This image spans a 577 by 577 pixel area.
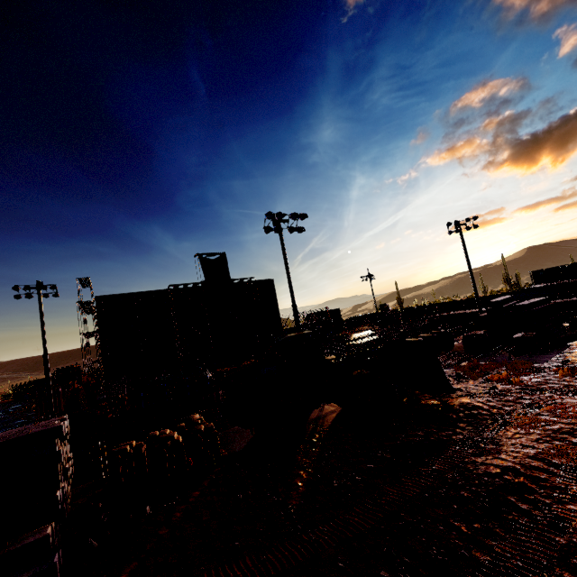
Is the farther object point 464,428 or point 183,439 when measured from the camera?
point 183,439

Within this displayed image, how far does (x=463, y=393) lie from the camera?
1368cm

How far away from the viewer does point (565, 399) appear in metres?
11.1

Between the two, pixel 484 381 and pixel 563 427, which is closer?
pixel 563 427

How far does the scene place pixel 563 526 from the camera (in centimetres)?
571

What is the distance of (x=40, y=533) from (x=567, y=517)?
40.6 ft

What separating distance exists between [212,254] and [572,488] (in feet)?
132

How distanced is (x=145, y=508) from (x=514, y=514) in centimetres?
965

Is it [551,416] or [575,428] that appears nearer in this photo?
[575,428]

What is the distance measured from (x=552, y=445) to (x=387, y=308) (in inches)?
2102

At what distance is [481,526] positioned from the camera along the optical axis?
605cm

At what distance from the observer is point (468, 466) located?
814 cm

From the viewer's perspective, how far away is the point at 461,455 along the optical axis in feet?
28.5

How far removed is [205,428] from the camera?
37.7 feet

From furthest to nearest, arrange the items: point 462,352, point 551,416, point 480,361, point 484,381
point 462,352
point 480,361
point 484,381
point 551,416

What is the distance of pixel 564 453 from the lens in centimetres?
782

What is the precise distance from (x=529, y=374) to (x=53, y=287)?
3308cm

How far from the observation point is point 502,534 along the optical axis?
5.79 metres

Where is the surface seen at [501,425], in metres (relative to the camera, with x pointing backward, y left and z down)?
(-10.02, -7.40, 4.74)

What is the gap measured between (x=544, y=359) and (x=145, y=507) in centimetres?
2072

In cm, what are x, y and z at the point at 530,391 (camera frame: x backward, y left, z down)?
(-1223, -1026, 437)

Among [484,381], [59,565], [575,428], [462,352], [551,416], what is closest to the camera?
[59,565]

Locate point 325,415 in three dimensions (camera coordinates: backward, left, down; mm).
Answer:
(-14188, -1840, 6229)
